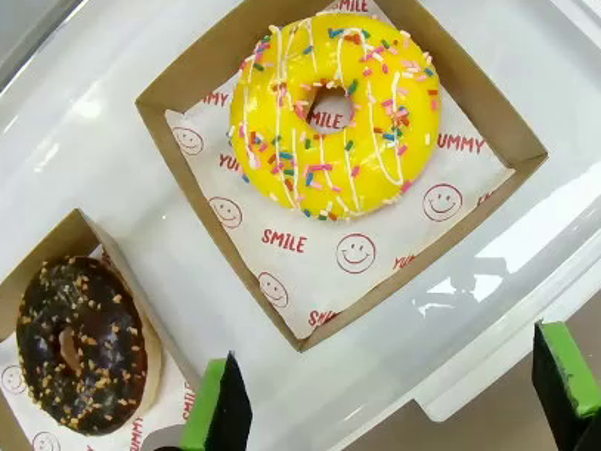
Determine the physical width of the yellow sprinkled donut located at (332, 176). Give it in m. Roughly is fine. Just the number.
0.09

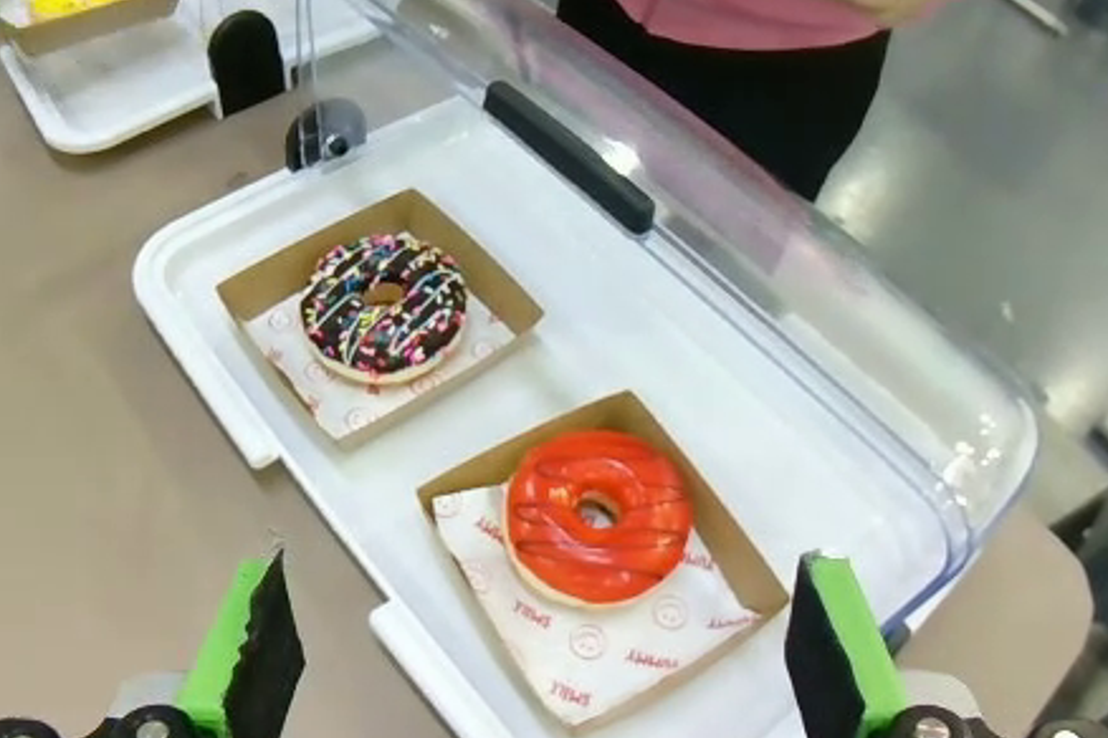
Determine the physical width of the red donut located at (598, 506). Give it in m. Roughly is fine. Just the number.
0.09

